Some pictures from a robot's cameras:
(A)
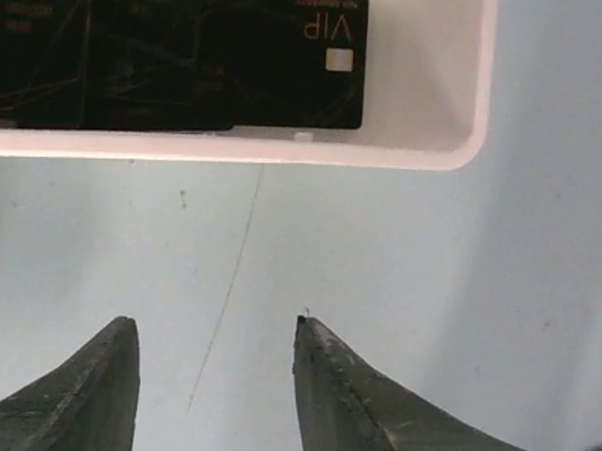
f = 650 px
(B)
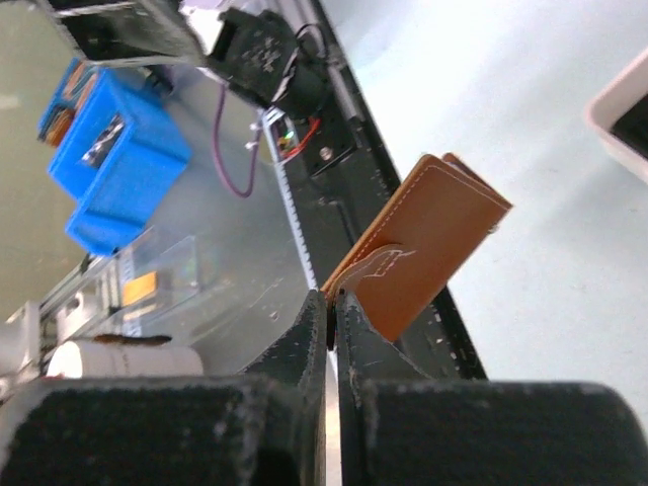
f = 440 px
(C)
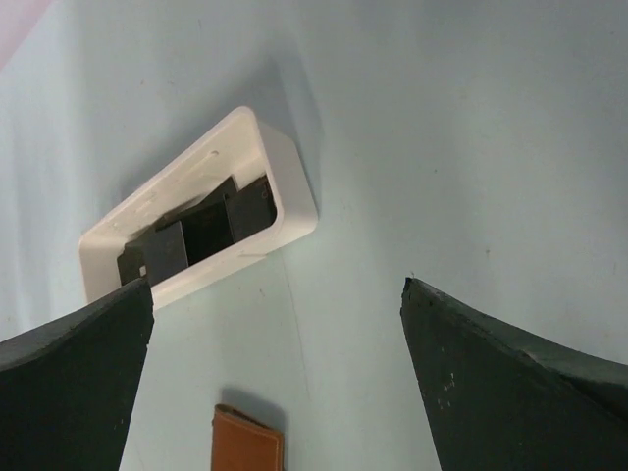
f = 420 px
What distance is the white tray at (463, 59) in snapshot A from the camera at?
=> Roughly 23.4 cm from the viewpoint.
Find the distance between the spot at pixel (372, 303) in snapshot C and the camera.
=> Its depth is about 30.0 cm.
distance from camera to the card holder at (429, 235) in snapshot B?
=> The depth is 19.3 cm.
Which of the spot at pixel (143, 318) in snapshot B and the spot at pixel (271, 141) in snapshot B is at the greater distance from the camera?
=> The spot at pixel (143, 318) in snapshot B, it's more distant.
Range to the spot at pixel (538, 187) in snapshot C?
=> I'd say 24.7 cm.
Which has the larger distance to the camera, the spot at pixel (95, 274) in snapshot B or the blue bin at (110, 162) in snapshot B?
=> the spot at pixel (95, 274) in snapshot B
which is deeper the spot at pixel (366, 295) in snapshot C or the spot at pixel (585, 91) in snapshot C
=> The farther one is the spot at pixel (366, 295) in snapshot C.
